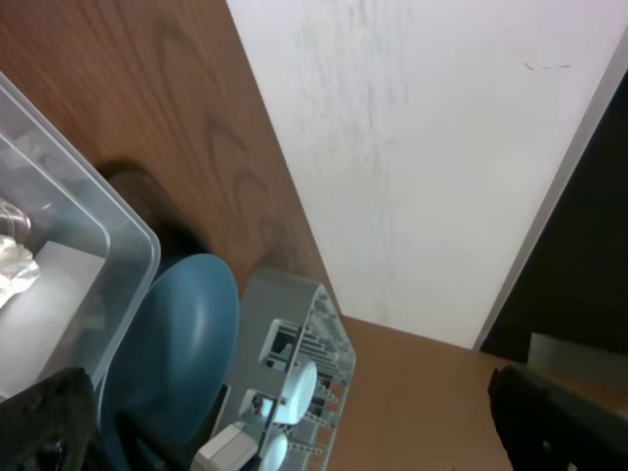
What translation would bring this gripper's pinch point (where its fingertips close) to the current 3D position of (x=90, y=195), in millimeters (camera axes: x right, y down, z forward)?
(-110, -55, 120)

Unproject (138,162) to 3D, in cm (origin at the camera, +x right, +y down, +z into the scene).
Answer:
(-15.1, -6.2, 35.6)

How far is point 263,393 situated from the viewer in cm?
52.9

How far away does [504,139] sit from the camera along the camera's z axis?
488mm

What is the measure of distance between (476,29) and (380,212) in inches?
13.71

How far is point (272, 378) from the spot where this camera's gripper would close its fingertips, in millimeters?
468

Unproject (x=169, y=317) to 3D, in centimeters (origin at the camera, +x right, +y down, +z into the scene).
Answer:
(-15.1, 8.6, 43.5)

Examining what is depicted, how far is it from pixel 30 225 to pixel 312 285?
0.39 metres

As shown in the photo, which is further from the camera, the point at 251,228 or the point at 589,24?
the point at 251,228

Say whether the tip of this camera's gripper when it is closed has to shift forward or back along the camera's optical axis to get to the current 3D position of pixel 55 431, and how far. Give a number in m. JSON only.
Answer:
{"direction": "back", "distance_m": 0.017}

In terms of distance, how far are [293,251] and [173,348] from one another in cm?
34.2

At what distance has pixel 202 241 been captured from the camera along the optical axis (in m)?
0.47

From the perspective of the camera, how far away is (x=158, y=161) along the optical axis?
1.247 feet

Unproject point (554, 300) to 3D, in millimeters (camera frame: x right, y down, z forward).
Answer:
(456, 124, 832)

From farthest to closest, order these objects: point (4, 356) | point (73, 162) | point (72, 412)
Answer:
1. point (4, 356)
2. point (73, 162)
3. point (72, 412)

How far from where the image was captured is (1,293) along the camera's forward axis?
228mm

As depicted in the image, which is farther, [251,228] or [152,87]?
[251,228]

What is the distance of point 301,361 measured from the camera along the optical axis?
633mm

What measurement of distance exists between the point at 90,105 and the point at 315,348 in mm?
513

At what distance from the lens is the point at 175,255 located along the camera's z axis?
422mm

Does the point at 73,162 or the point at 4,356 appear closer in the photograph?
the point at 73,162

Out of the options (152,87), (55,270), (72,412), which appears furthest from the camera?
(152,87)

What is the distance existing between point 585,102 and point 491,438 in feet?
2.86

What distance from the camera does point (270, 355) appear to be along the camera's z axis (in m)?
0.55

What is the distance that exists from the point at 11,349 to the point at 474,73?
0.45m

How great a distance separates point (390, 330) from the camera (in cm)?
119.5

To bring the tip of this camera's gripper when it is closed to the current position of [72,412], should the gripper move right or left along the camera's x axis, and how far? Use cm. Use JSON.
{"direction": "left", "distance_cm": 4.3}
